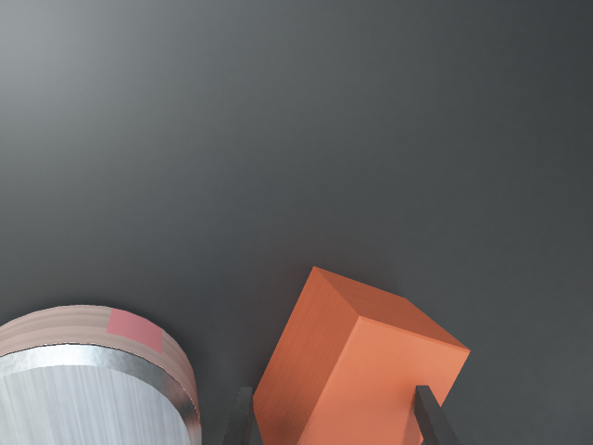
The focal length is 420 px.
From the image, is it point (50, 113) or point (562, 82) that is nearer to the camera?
point (50, 113)

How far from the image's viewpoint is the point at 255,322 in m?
0.174

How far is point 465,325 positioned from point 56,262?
0.602 ft

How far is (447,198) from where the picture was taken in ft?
0.610

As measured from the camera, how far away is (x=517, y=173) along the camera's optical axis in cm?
19.4

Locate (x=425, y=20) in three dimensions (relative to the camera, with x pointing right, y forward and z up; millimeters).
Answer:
(50, 161, 78)

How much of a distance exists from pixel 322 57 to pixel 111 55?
72 mm

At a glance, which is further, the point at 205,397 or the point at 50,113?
the point at 205,397

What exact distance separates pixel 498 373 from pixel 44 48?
250 mm

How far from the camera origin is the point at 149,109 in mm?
141

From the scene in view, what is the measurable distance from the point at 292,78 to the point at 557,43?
12.1 centimetres

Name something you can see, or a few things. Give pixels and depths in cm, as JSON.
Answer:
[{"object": "can", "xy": [94, 380], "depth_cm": 12.3}, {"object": "block", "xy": [353, 367], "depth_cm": 13.7}]

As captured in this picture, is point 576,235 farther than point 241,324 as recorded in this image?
Yes

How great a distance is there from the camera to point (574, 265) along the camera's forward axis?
0.221m

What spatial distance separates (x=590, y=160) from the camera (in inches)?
8.06

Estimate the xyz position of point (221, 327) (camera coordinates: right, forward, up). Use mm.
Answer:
(-30, 170, -43)

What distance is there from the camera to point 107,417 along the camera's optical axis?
0.128 metres

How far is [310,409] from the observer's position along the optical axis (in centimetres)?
13.9
